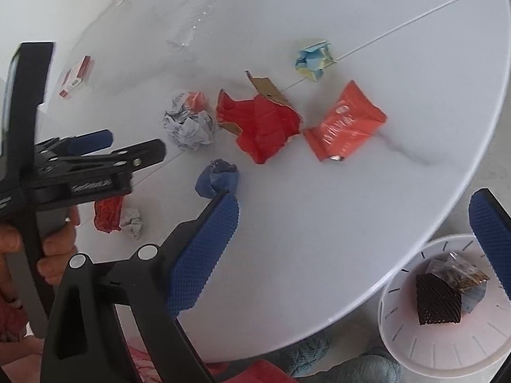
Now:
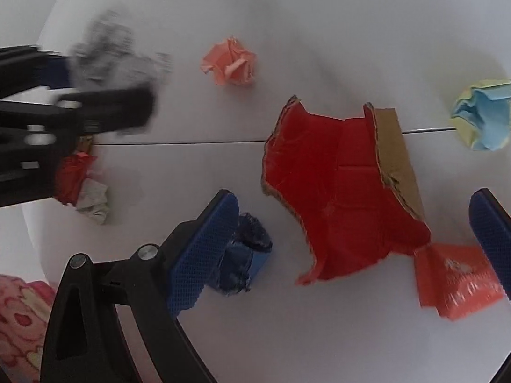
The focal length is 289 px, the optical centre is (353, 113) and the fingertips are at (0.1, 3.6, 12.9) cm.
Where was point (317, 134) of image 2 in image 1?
[242, 109]
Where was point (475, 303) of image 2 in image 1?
[343, 141]
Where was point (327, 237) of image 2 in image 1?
[259, 147]
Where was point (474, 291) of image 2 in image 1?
[336, 133]
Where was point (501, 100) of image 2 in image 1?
[316, 49]
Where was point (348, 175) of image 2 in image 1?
[263, 120]
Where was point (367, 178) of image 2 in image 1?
[271, 117]
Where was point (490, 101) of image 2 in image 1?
[310, 52]
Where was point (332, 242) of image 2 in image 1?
[262, 148]
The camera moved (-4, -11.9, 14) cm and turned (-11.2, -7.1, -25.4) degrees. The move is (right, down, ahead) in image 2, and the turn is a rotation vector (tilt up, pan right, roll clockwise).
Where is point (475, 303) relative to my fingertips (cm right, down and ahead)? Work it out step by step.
In image 1: (343, 141)
Lens distortion: too large to triangulate
Depth by eye: about 11.4 cm
Right of the camera: about 6.2 cm
Down from the camera: about 9.7 cm
From the fingertips = (right, down, depth) - fingertips = (6.2, 9.7, 11.4) - (0.1, 3.6, 12.9) = (6.1, 6.1, -1.5) cm
Between the fingers? no
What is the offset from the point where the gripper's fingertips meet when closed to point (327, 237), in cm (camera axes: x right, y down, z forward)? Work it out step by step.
In image 1: (259, 147)
Lens distortion: small
Corrected for the turn = (259, 147) rotated by (11.2, 7.1, 25.4) degrees = (303, 57)
Shift in y = 57 - 237 = -180 px
Pixels from centre = 57 - 113 = -56 px
Depth = (focal length * move down - pixels from centre * move ahead) / shift = (289 * (-11.9) - (-56) * 14) / (-180) = (-3439.1 - (-784)) / (-180) = -2655.1 / (-180) = 14.8 cm
Right of the camera: about -1.5 cm
Down from the camera: about 6.8 cm
From the fingertips = (right, down, depth) - fingertips = (-1.5, 6.8, 14.8) - (0.1, 3.6, 12.9) = (-1.6, 3.2, 1.9) cm
Between the fingers? no
